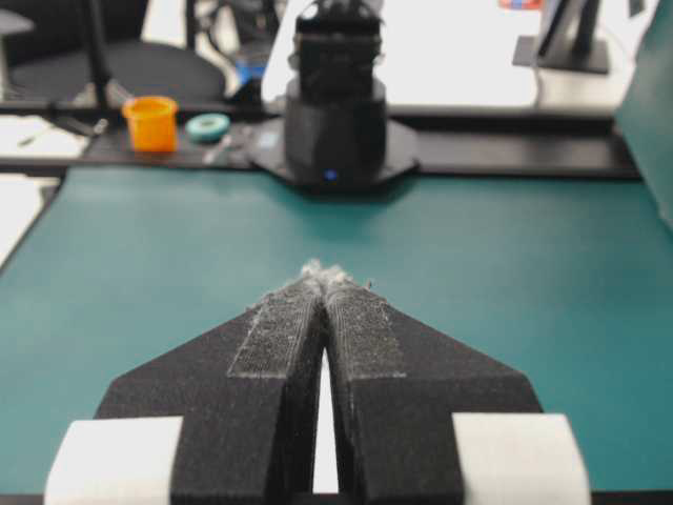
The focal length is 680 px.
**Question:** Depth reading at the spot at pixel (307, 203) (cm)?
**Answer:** About 78.1cm from the camera.

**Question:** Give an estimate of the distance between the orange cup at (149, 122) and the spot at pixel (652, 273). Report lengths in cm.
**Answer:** The distance is about 59.4cm.

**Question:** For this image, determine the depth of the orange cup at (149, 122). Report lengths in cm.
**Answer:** About 83.9cm from the camera.

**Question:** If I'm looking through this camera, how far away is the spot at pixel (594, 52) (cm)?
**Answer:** Roughly 118.4cm from the viewpoint.

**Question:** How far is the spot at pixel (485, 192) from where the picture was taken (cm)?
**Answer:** About 81.8cm.

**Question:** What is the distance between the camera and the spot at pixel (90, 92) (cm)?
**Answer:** The depth is 101.4cm.

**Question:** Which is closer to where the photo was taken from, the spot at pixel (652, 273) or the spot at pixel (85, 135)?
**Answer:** Closer: the spot at pixel (652, 273)

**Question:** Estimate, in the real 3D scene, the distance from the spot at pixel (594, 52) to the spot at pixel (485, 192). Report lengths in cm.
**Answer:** Around 53.6cm, point to point.

